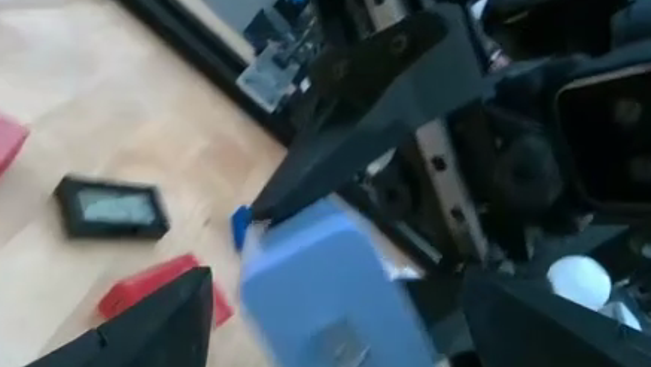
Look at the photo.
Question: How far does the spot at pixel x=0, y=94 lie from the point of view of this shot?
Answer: The spot at pixel x=0, y=94 sits about 28.8 centimeters away.

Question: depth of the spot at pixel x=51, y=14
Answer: 38.1 centimeters or so.

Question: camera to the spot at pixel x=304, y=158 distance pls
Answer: 13.3 centimeters from the camera.

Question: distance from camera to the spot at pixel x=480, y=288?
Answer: Roughly 10.0 centimeters.

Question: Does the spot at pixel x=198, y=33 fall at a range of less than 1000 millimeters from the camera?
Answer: Yes.

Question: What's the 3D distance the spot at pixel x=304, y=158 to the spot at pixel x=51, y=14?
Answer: Roughly 35.5 centimeters in a straight line.

